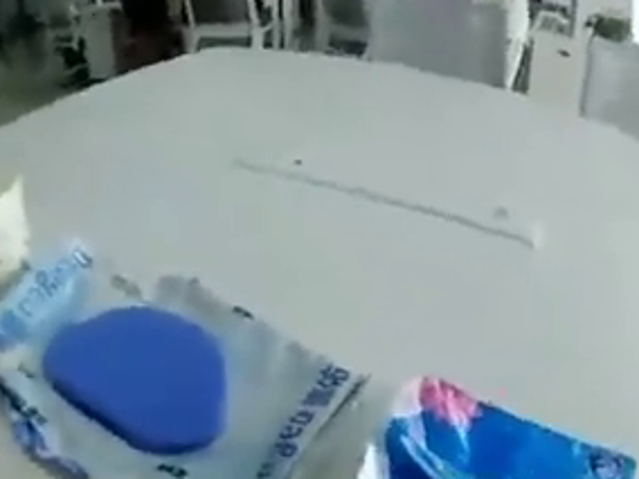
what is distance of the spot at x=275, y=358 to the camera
9.1 inches

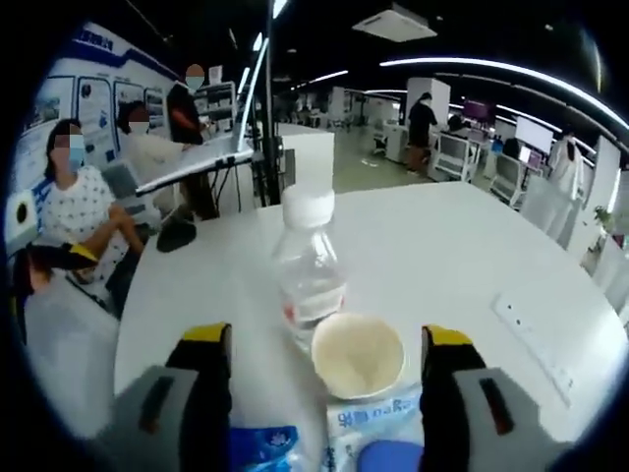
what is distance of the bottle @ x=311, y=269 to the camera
5.3 inches

